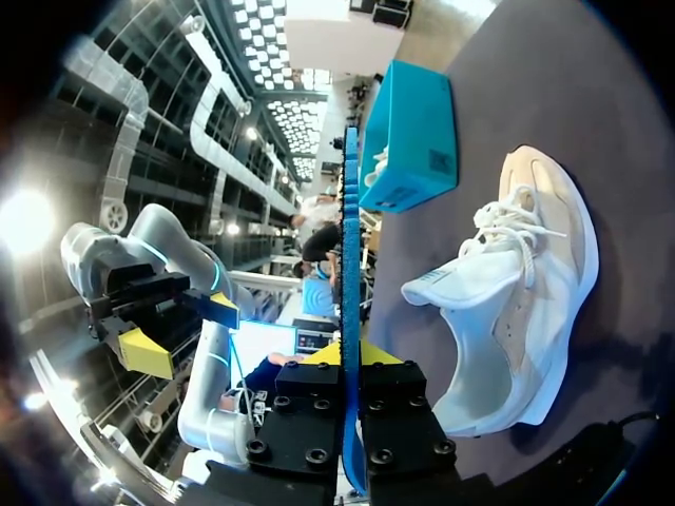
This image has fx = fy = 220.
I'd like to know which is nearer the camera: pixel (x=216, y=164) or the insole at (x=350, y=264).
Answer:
the insole at (x=350, y=264)
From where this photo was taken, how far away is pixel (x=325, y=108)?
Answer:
6.17 meters
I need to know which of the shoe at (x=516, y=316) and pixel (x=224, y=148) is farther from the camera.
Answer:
pixel (x=224, y=148)
